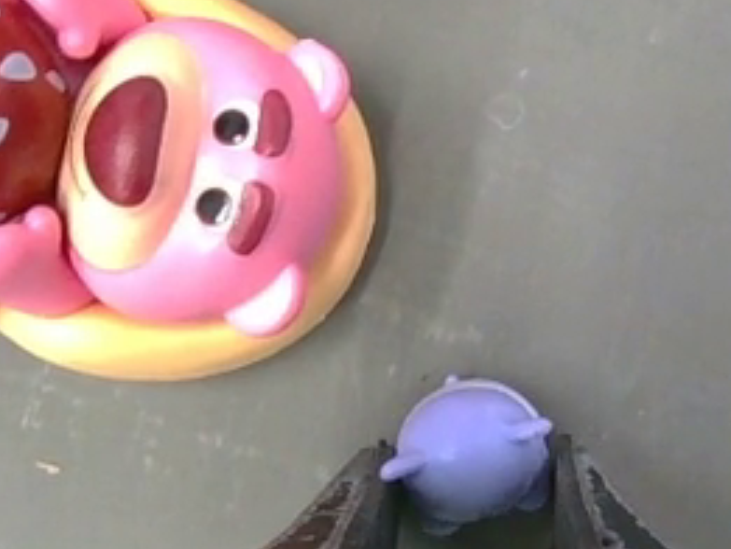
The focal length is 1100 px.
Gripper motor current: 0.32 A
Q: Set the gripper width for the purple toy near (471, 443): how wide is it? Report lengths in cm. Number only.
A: 2.0
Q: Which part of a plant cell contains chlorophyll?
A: The chloroplasts
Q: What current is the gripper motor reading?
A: The gripper motor current is 0.32 A.
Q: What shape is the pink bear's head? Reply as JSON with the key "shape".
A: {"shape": "round"}
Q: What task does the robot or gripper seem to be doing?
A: Grasping a small toy
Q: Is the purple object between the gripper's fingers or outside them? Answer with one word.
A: Between
